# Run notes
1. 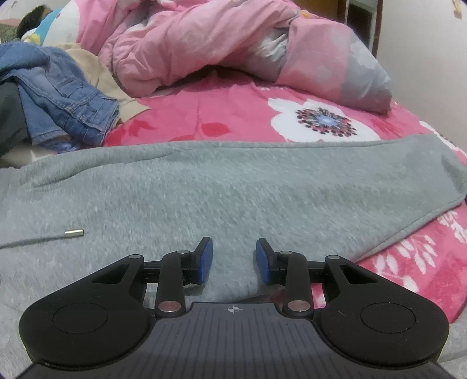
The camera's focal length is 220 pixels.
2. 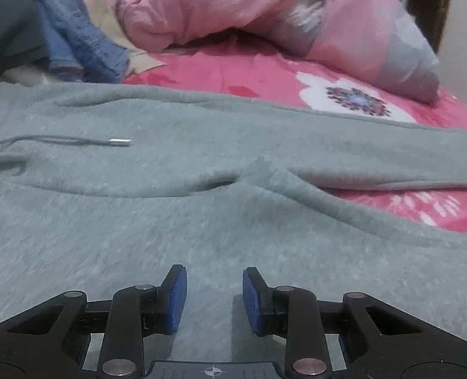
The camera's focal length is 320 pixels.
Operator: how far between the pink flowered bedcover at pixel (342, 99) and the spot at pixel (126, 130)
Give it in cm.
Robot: 39.3 cm.
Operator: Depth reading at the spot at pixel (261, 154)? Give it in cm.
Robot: 31.7 cm.
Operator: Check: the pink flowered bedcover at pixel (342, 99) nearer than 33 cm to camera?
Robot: No.
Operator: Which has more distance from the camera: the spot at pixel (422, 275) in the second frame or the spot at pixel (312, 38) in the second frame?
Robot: The spot at pixel (312, 38) in the second frame.
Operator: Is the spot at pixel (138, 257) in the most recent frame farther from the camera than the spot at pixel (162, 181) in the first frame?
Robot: No.
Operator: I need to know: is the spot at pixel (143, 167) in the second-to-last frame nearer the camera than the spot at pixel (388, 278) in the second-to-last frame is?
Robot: No.
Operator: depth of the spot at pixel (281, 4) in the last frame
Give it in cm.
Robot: 63.1 cm.
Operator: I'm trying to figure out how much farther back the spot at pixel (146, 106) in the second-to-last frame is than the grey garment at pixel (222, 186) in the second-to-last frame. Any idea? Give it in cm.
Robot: 20.3 cm.
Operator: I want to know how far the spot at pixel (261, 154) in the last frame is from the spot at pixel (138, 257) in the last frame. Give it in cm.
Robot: 17.7 cm.
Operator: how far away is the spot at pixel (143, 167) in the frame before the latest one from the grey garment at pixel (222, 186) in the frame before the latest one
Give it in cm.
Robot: 9.7 cm.
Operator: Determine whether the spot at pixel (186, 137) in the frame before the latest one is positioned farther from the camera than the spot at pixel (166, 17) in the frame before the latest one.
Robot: No.
